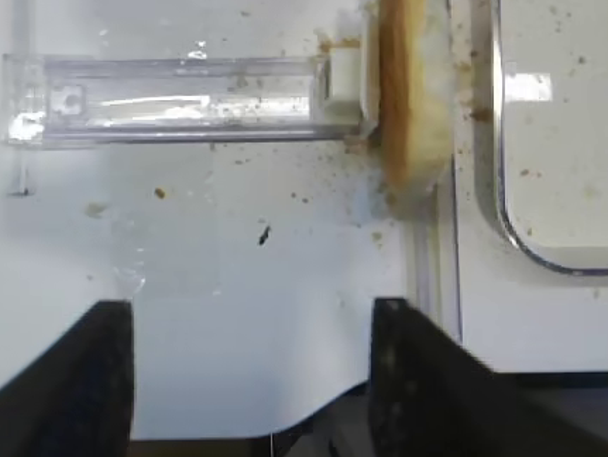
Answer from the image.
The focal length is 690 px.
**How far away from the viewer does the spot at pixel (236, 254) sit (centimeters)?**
29.0 centimeters, roughly.

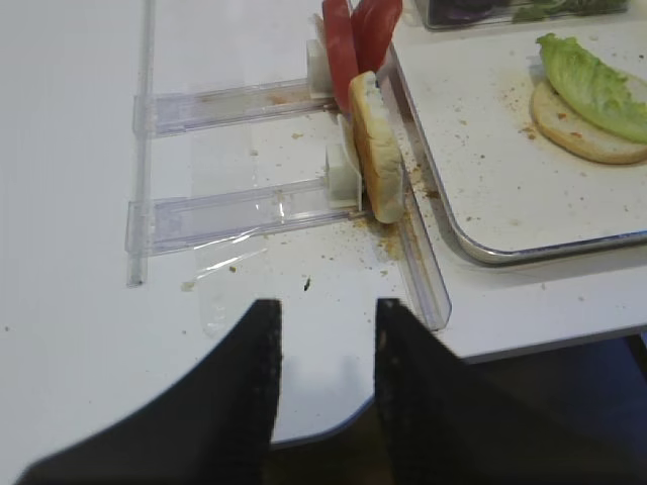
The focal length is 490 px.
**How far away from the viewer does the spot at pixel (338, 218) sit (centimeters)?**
32.4 centimeters, roughly.

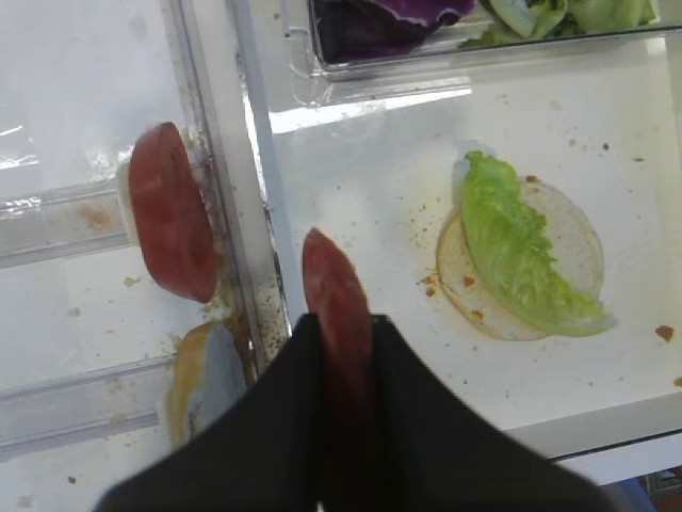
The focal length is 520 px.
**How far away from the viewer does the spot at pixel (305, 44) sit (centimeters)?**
28.5 centimeters, roughly.

